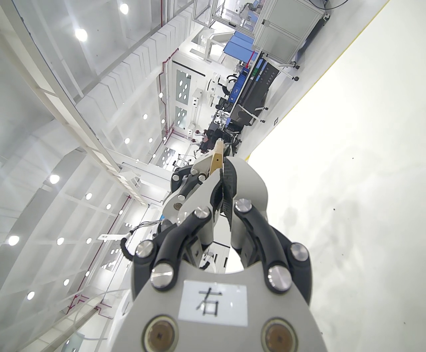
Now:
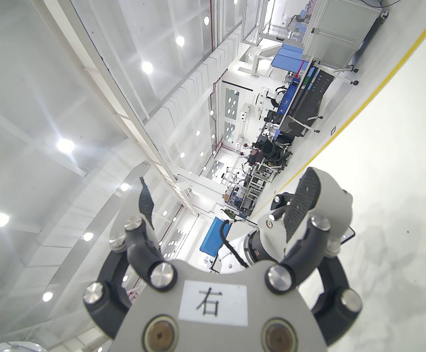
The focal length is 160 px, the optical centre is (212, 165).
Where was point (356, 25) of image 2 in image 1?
[300, 23]
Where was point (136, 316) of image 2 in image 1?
on the gripper
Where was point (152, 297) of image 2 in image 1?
on the gripper
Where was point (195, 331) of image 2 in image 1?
on the gripper
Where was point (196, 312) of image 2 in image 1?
on the gripper
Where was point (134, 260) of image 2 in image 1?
on the gripper
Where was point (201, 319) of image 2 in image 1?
on the gripper
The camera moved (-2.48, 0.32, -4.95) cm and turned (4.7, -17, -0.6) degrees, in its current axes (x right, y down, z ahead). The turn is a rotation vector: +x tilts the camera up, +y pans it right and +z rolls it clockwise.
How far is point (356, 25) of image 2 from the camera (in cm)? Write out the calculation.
In image 1: (300, 23)
Lens distortion: too large to triangulate
Estimated depth ≈ 196.2 cm
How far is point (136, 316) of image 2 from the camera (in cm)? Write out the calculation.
In image 1: it moves with the camera, so can't triangulate
Estimated depth ≈ 5.5 cm
